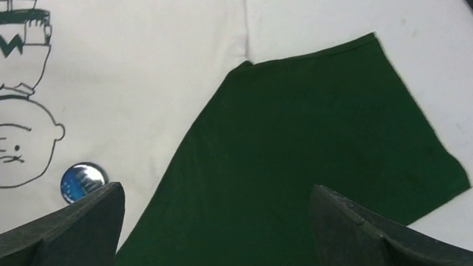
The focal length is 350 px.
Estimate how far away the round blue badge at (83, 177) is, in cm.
31.9
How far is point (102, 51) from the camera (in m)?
0.34
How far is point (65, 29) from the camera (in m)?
0.35
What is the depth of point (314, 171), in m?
0.33
